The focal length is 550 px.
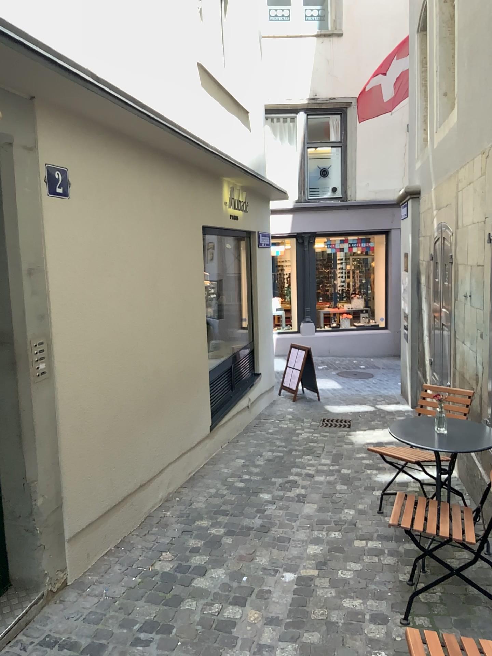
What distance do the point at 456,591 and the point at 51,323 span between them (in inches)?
94.6

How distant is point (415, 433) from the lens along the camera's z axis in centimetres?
347

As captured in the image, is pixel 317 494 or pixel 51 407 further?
pixel 317 494

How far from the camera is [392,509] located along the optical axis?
2.74 meters

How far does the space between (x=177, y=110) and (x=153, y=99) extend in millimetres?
481

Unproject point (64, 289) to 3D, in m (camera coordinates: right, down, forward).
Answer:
(-0.93, -0.19, 2.79)

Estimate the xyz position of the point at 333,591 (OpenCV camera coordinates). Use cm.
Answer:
(44, 136, 281)

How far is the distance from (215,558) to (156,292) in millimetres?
1816

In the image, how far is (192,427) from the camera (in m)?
4.75

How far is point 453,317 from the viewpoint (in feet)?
16.0

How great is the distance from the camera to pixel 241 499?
4.14 m

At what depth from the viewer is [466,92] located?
4059 millimetres

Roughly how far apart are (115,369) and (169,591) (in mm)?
1285

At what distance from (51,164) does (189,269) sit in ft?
6.65

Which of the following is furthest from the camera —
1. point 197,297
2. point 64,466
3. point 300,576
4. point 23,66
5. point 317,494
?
point 197,297

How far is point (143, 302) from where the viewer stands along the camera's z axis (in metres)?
3.71

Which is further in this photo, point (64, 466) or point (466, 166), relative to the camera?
point (466, 166)

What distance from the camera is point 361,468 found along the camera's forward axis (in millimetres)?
4816

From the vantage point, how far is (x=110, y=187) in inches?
129

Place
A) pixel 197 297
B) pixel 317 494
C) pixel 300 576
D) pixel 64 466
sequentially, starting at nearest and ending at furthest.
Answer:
pixel 64 466 → pixel 300 576 → pixel 317 494 → pixel 197 297

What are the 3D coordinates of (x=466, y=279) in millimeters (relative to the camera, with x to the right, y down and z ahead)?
(1791, -382, 4484)

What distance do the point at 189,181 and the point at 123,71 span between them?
4.33ft

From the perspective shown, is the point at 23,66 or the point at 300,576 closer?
the point at 23,66
